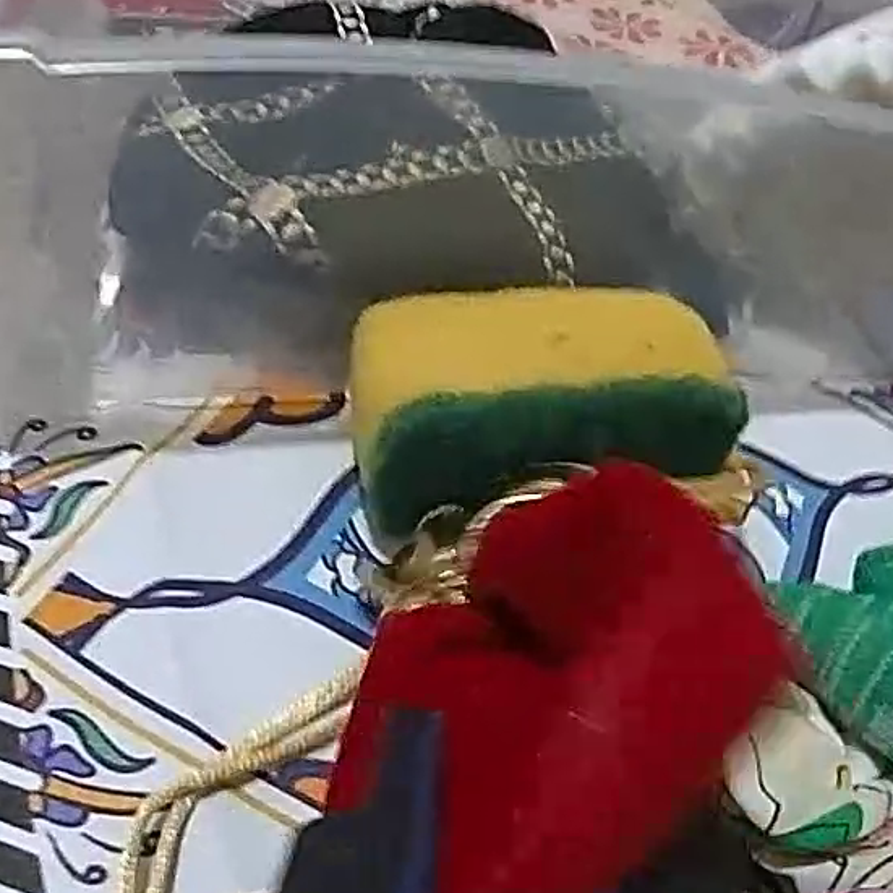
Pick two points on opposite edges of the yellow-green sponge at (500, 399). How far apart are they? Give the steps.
Actual size ≈ 6.4 cm
Edges: (352, 434), (722, 348)
Size in pixels = √((722 − 352)² + (434 − 348)²) = 380 px
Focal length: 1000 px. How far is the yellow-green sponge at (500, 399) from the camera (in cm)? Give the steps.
Distance = focal length × actual size ÷ size in pixels = 1000 × 6.4 ÷ 380 = 16.8 cm
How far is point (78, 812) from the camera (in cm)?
12.4
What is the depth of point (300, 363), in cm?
17.8
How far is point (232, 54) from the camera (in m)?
0.123
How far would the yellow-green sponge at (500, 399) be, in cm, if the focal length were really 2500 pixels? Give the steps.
Distance = focal length × actual size ÷ size in pixels = 2500 × 6.4 ÷ 380 = 42.1 cm
